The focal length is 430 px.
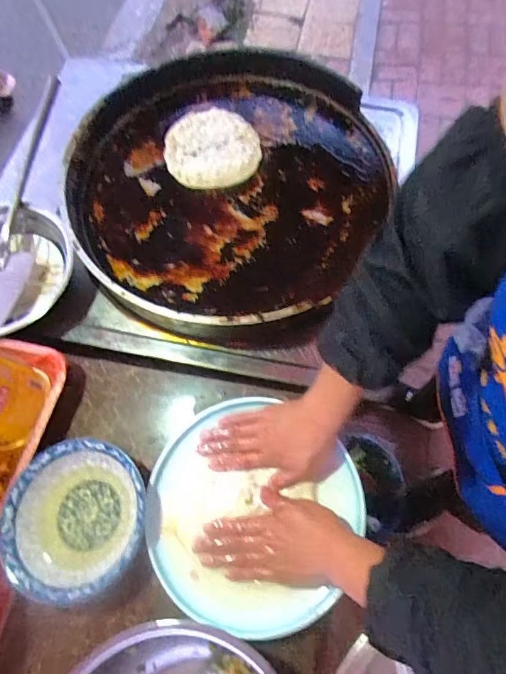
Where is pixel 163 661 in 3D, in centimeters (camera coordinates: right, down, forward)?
(-9.9, 36.2, 49.0)

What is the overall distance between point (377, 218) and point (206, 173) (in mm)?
298

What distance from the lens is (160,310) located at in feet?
1.952

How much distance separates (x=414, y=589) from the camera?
0.336 m

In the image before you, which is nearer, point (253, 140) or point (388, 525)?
point (253, 140)

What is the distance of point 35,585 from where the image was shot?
49.7 centimetres

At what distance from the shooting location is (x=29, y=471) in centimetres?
54.4

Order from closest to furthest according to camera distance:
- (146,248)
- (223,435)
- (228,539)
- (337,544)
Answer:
(337,544)
(228,539)
(223,435)
(146,248)

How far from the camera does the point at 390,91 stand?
76.71 inches

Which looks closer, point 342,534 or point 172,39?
point 342,534

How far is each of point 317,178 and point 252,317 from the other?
0.318 metres

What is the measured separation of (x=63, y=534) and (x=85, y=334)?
28.5cm

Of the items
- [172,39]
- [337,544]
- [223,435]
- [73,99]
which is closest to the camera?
[337,544]

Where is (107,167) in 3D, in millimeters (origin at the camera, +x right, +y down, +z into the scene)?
(-249, -293, 737)

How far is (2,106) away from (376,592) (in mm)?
2844

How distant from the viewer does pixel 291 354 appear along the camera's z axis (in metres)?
0.658

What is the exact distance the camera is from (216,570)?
503mm

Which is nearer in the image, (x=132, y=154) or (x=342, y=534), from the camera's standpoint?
(x=342, y=534)

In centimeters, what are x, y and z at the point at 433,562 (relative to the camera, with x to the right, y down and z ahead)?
(14.9, 18.5, 34.9)

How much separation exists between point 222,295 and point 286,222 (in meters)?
0.174

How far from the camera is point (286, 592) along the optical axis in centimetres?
49.0

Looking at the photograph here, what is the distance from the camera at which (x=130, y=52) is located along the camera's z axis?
2.316 metres

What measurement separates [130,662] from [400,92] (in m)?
2.296
